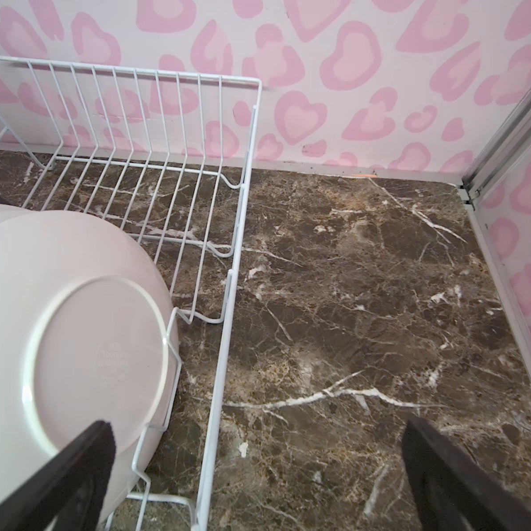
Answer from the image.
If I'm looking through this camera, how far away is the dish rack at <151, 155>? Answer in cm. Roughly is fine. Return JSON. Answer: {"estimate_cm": 45}
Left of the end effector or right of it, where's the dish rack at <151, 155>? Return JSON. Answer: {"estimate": "left"}
